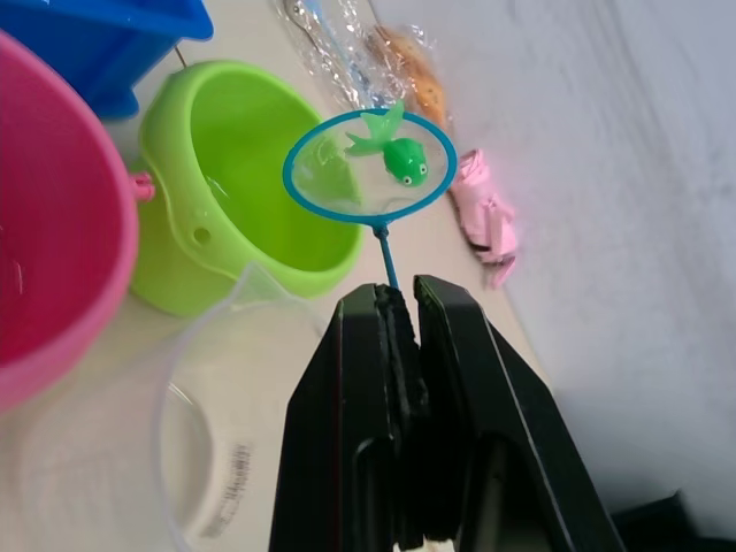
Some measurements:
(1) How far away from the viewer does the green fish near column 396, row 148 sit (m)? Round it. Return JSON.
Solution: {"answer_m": 0.19}
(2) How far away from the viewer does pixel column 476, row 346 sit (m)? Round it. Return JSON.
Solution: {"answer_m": 0.07}
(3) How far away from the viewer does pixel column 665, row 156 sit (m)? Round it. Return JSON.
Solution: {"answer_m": 0.54}
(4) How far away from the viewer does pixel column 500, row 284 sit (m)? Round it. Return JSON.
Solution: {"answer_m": 0.66}
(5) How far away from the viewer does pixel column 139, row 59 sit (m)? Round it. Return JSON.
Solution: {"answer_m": 0.21}
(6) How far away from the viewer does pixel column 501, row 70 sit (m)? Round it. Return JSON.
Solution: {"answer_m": 0.58}
